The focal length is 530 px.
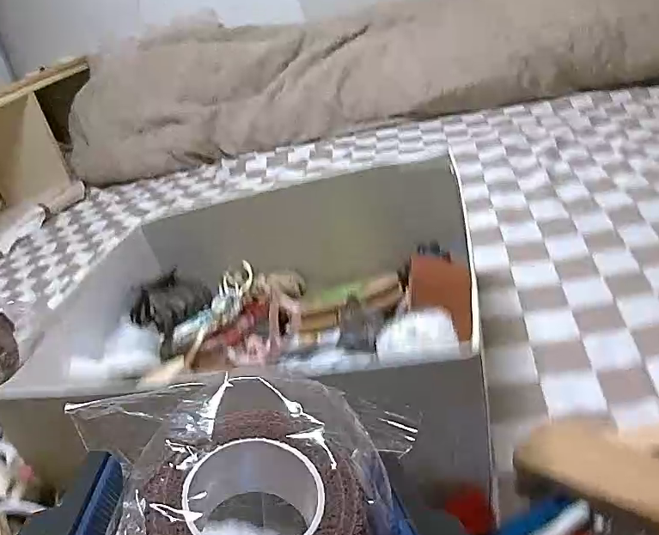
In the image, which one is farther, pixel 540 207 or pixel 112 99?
pixel 112 99

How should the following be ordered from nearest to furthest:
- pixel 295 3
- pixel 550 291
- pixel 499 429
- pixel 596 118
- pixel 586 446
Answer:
pixel 586 446, pixel 499 429, pixel 550 291, pixel 596 118, pixel 295 3

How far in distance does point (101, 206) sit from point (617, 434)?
95.1cm

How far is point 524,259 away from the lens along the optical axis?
0.463 metres

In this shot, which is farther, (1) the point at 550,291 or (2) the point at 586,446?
(1) the point at 550,291

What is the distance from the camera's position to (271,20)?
47.07 inches

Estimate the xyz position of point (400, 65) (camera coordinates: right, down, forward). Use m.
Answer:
(0.141, -0.375, 0.933)

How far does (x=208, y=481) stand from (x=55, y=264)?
0.779 m

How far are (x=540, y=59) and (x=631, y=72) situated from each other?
0.170 meters

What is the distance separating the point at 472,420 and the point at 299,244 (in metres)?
0.291

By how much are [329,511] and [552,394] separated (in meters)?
0.262

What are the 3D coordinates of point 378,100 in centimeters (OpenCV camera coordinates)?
(9.6, -30.8, 94.3)

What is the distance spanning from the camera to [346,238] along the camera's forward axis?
46.5 centimetres

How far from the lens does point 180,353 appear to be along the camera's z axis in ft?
1.365

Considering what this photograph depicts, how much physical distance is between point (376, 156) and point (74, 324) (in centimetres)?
54.4

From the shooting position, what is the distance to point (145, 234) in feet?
1.633

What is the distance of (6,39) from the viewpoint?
1.291 meters

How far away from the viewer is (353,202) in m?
0.449

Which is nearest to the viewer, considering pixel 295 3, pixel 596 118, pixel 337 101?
pixel 596 118

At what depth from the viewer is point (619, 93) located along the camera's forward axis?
0.804 meters

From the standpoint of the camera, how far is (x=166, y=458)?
0.347 ft

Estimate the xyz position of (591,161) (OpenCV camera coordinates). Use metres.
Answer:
(0.333, -0.138, 0.603)

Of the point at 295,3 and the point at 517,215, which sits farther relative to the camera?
the point at 295,3
